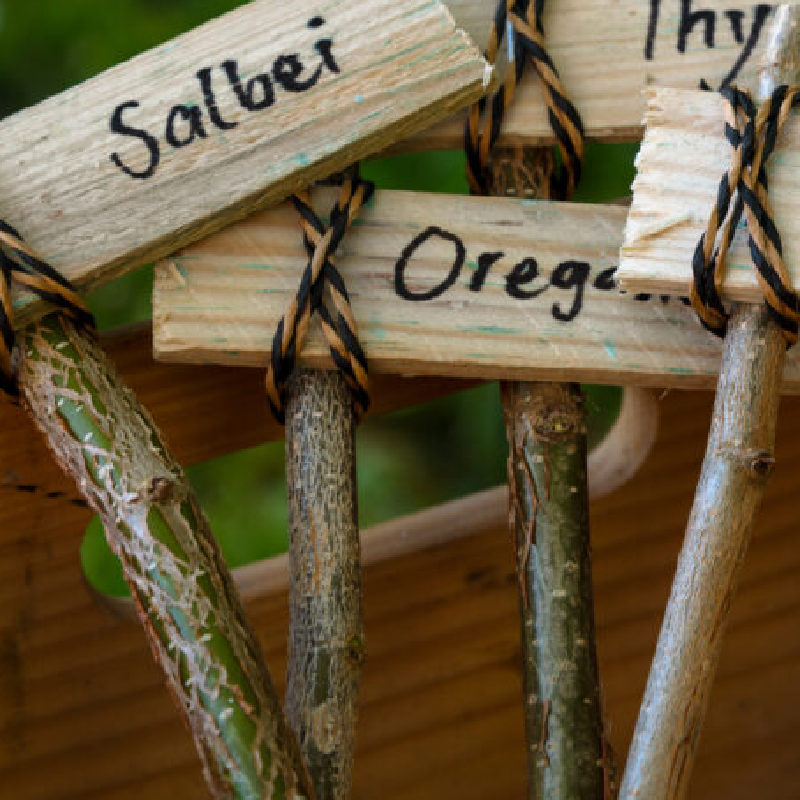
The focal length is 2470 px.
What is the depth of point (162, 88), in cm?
50.1
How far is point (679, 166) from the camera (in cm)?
48.4
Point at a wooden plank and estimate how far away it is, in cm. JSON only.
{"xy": [171, 141], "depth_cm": 49.4}
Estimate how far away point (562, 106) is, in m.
0.508
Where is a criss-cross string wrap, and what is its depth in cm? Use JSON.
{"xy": [753, 212], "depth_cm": 47.2}
